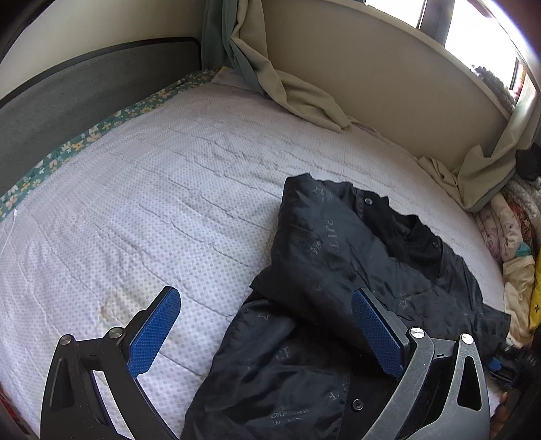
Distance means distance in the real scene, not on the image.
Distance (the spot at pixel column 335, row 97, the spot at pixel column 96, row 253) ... 88.8 centimeters.
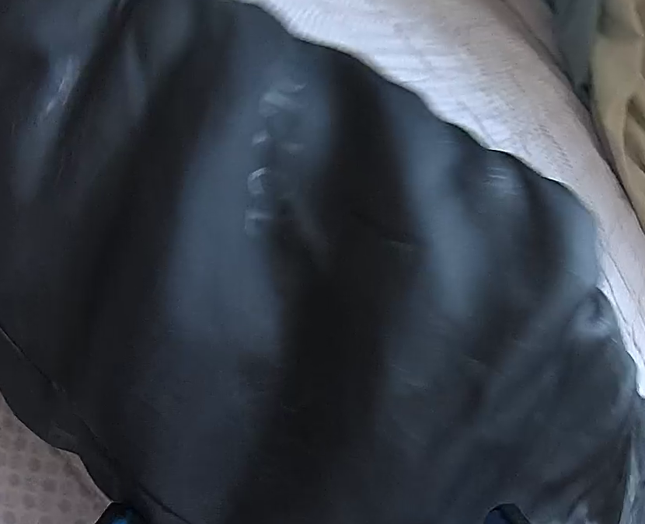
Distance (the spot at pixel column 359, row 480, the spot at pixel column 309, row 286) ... 4.7 centimeters.
